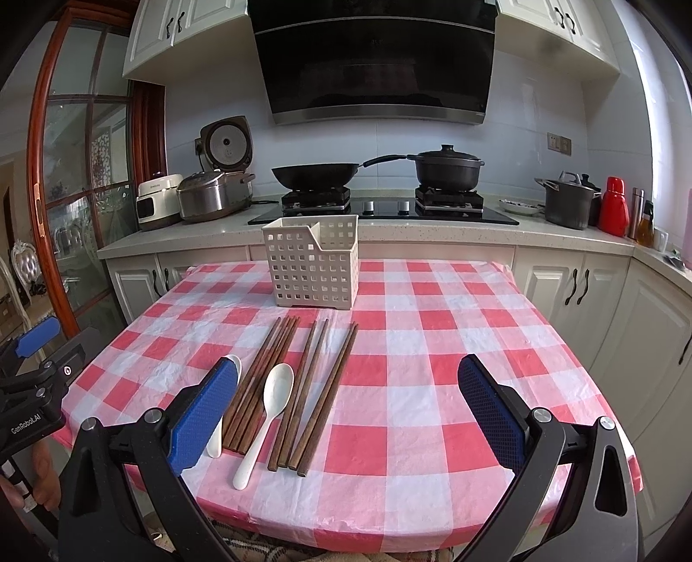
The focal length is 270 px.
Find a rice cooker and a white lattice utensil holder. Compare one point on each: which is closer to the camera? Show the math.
Rice cooker: at (157, 198), depth ≈ 87.1 cm
White lattice utensil holder: at (311, 252), depth ≈ 41.8 cm
Comparison: 41.8 < 87.1
Closer: white lattice utensil holder
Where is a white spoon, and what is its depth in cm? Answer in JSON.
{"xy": [280, 379], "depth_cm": 28.6}
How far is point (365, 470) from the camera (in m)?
0.197
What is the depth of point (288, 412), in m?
0.256
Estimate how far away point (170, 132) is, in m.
1.072
